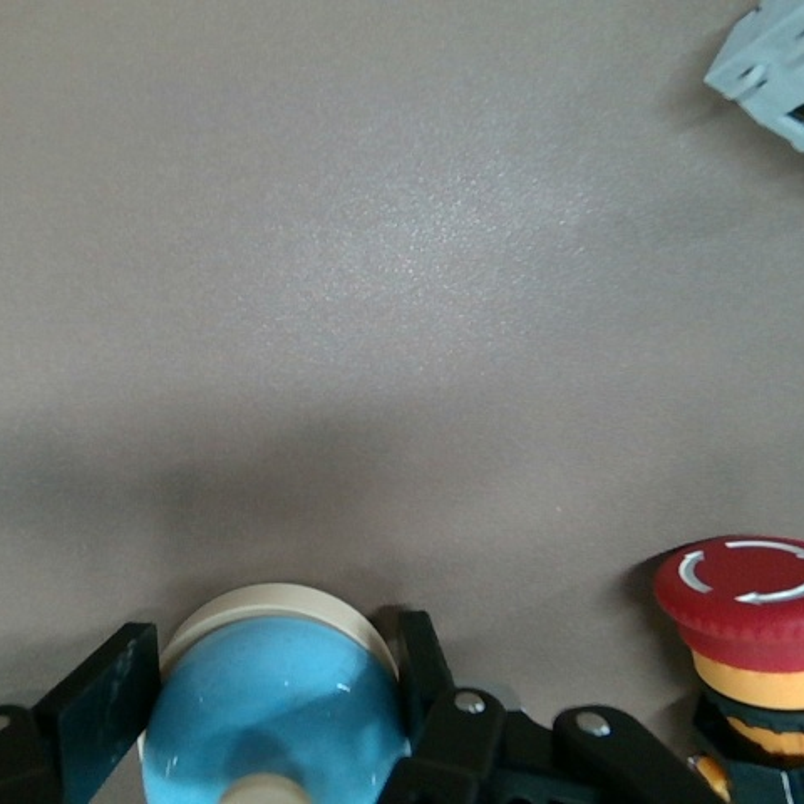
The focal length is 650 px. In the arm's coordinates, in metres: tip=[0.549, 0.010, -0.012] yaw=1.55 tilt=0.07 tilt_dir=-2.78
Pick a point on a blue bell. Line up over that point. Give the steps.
Blue bell: pixel (272, 712)
Spot straight below the gripper: (272, 640)
Offset right in the image ≈ 0.004 m
Offset up in the image ≈ 0.006 m (measured parallel to the ground, though from here the point appears below the landing spot)
Image right, in the arm's axes = (cos(yaw), sin(yaw)) = (cos(1.55), sin(1.55)) = (0.021, 1.000)
Image up, in the arm's axes = (-sin(yaw), cos(yaw)) = (-1.000, 0.021)
Move = offset right × image right + offset up × image up = 0.004 × (0.021, 1.000) + 0.006 × (-1.000, 0.021) = (-0.006, 0.004) m
Target = tip + move = (0.549, 0.010) + (-0.006, 0.004) = (0.543, 0.014) m
Length of the move = √((-0.006)² + 0.004²) = 0.007 m
Lined up before moving (within 0.02 m)? 0.007 < 0.02, so yes
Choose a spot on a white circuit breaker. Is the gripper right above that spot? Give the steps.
White circuit breaker: pixel (788, 76)
Spot straight below the gripper: (272, 640)
Offset right in the image ≈ 0.109 m
Offset up in the image ≈ 0.127 m
Image right, in the arm's axes = (cos(yaw), sin(yaw)) = (cos(1.55), sin(1.55)) = (0.021, 1.000)
Image up, in the arm's axes = (-sin(yaw), cos(yaw)) = (-1.000, 0.021)
Move = offset right × image right + offset up × image up = 0.109 × (0.021, 1.000) + 0.127 × (-1.000, 0.021) = (-0.125, 0.112) m
Target = tip + move = (0.549, 0.010) + (-0.125, 0.112) = (0.424, 0.122) m
Length of the move = √((-0.125)² + 0.112²) = 0.168 m
Lined up (within 0.02 m)? 0.168 ≥ 0.02, so no
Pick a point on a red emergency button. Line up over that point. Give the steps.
Red emergency button: pixel (751, 612)
Spot straight below the gripper: (272, 640)
Offset right in the image ≈ 0.097 m
Offset up in the image ≈ 0.020 m
Image right, in the arm's axes = (cos(yaw), sin(yaw)) = (cos(1.55), sin(1.55)) = (0.021, 1.000)
Image up, in the arm's axes = (-sin(yaw), cos(yaw)) = (-1.000, 0.021)
Move = offset right × image right + offset up × image up = 0.097 × (0.021, 1.000) + 0.020 × (-1.000, 0.021) = (-0.018, 0.097) m
Target = tip + move = (0.549, 0.010) + (-0.018, 0.097) = (0.531, 0.107) m
Length of the move = √((-0.018)² + 0.097²) = 0.099 m
Lined up before moving (within 0.02 m)? 0.099 ≥ 0.02, so no
